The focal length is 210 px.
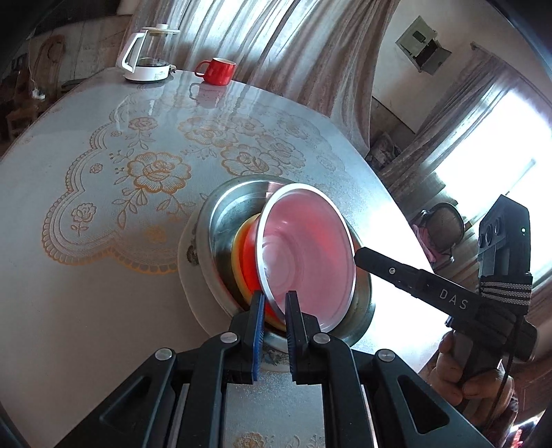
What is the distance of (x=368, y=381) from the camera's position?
0.061 m

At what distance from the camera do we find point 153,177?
0.754 feet

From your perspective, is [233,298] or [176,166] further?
[176,166]

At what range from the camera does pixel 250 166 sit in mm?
332

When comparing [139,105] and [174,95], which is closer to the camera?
[139,105]

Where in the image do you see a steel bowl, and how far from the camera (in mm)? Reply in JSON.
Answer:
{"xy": [228, 207], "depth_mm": 173}

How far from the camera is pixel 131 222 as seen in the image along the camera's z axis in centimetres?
18.6

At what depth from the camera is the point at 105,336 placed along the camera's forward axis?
0.388 feet

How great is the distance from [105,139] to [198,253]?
11.14 inches

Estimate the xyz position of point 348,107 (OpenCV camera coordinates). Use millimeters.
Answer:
(669, -1195, 1547)

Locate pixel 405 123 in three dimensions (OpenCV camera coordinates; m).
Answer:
(1.686, -1.489, 2.029)

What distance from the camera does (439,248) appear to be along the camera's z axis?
5.478 feet

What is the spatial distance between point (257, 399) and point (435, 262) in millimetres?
2105

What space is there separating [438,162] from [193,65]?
253.5 cm

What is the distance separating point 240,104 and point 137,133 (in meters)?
0.321

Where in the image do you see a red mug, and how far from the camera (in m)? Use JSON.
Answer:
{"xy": [217, 71], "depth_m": 0.475}

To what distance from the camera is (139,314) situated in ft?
0.479

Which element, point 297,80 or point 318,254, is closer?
point 318,254

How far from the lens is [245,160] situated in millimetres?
337

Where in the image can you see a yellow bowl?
(238, 248)
